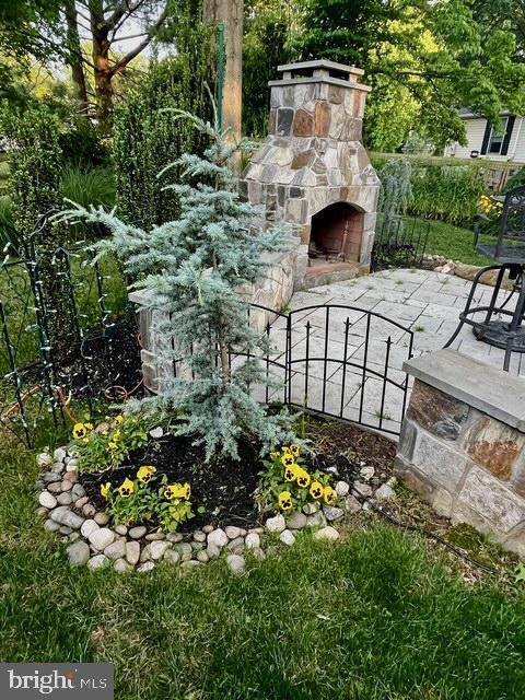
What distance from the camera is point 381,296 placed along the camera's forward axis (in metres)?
4.95

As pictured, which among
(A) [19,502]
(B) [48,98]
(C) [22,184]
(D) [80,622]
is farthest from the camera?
(B) [48,98]

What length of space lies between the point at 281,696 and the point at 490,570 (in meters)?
0.98

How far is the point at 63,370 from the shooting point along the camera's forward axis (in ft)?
10.6

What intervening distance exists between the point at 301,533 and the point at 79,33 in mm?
11687

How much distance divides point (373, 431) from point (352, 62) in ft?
29.5

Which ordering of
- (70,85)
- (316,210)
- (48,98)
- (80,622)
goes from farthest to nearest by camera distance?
(70,85) > (48,98) > (316,210) > (80,622)

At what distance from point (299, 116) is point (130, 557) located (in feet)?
14.7

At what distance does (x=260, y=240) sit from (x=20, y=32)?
30.1 ft

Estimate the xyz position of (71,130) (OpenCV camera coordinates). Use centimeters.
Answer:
(-311, -357, 718)

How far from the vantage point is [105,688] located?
1.39 m

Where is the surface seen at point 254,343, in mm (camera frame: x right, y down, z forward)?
(-39, -29, 2098)

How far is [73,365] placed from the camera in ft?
10.8

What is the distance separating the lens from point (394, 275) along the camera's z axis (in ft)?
19.1

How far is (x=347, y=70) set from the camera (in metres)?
4.73

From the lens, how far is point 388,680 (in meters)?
1.41

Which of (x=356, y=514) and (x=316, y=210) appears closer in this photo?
(x=356, y=514)

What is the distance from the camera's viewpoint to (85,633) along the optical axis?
1.53m

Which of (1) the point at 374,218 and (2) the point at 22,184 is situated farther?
(1) the point at 374,218

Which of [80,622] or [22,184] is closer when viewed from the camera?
[80,622]

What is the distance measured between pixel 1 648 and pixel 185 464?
3.20ft

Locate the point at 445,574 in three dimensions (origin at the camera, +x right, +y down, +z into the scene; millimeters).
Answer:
(728, 894, 1752)

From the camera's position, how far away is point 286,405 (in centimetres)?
271
